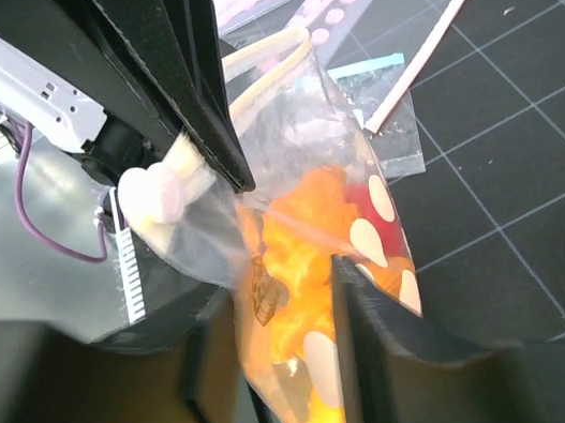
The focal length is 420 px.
Operator: Could you work out the distance between the loose pink strip seen at 424,60 and the spot at pixel 198,313, in cm?
Robot: 51.3
Operator: Distance from the spot at pixel 87,252 to the spot at pixel 503,191, in cm?
Robot: 55.0
Operator: Of the loose pink strip seen at 424,60 and the spot at pixel 87,252, which is a longer way from the camera?
Robot: spot at pixel 87,252
Operator: Is it the spot at pixel 198,313 or the spot at pixel 503,191 that's farther from the camera?
Robot: spot at pixel 503,191
Operator: Need depth of the spot at pixel 429,82 from the camera. (in cm)
Robot: 50.2
Operator: Identify whichever of the spot at pixel 377,104 and the spot at pixel 154,64 lies farther from the camera.
Robot: spot at pixel 377,104
